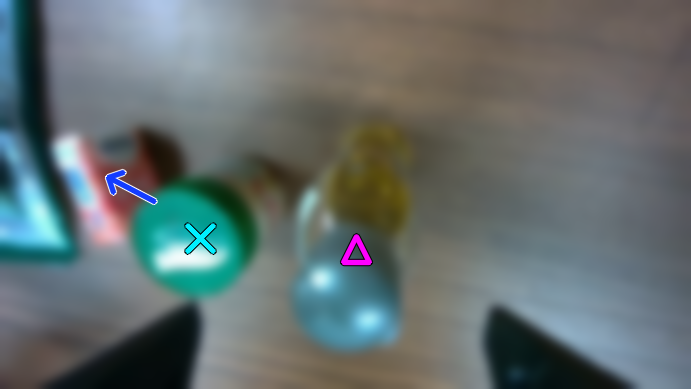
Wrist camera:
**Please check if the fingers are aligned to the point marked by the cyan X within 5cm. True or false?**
false

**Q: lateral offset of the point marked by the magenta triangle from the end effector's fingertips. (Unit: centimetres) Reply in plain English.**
Best guess: 0.4cm to the right.

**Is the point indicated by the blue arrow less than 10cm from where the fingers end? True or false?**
false

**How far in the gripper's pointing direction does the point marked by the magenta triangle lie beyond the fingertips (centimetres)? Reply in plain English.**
1.1cm.

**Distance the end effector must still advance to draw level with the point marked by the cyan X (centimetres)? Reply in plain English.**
8.8cm.

